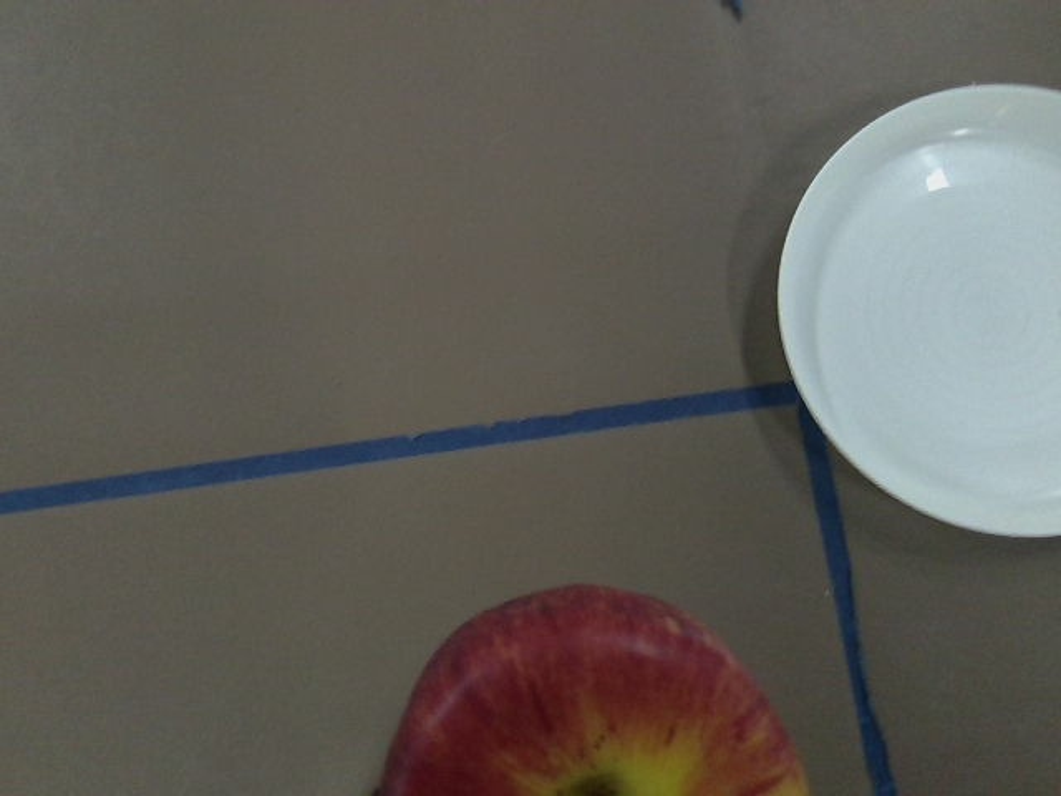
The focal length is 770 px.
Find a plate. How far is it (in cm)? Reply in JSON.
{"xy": [919, 282], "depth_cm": 32.1}
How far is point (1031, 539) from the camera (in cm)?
31.6
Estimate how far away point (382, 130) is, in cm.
34.3
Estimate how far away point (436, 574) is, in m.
0.33
